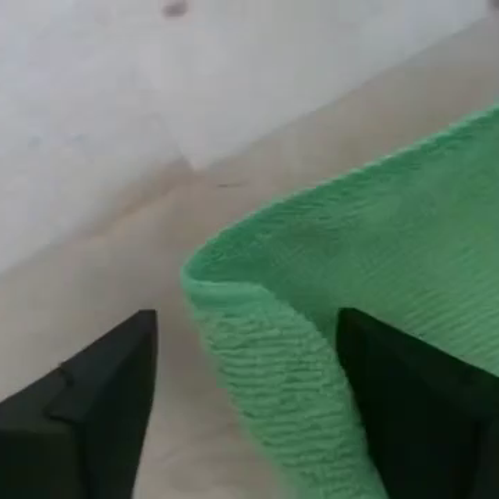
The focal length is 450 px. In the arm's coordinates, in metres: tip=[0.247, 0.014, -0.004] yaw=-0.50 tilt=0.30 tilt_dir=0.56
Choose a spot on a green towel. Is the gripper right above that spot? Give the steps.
Green towel: at (477, 237)
Going straight down, the gripper lands at: (250, 332)
Gap right in the picture ≈ 0.054 m
Gap up in the picture ≈ 0.023 m
Picture right, in the arm's axes = (cos(yaw), sin(yaw)) = (cos(-0.50), sin(-0.50)) = (0.878, -0.479)
Picture up, in the arm's axes = (-sin(yaw), cos(yaw)) = (0.479, 0.878)
Move = gap right * picture right + gap up * picture up = 0.054 * (0.878, -0.479) + 0.023 * (0.479, 0.878) = (0.058, -0.006) m
Target = tip + move = (0.247, 0.014) + (0.058, -0.006) = (0.305, 0.008) m
Distance to move = sqrt(0.058^2 + (-0.006)^2) = 0.058 m
Lined up (within 0.02 m)? 0.058 >= 0.02, so no
